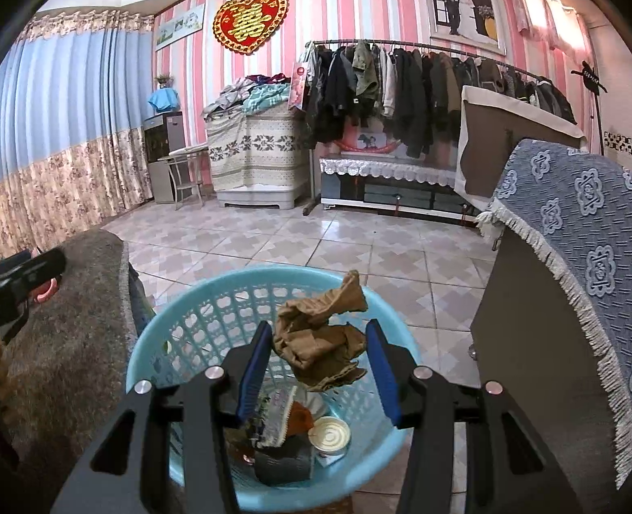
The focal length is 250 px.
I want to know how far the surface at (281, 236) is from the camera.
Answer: About 155.1 cm from the camera.
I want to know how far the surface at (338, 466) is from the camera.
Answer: About 25.0 cm from the camera.
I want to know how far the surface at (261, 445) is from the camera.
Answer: About 24.7 cm from the camera.
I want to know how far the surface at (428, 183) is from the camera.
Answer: About 164.6 cm from the camera.
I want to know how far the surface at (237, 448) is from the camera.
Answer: About 26.7 cm from the camera.
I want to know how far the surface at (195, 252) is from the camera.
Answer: About 139.4 cm from the camera.
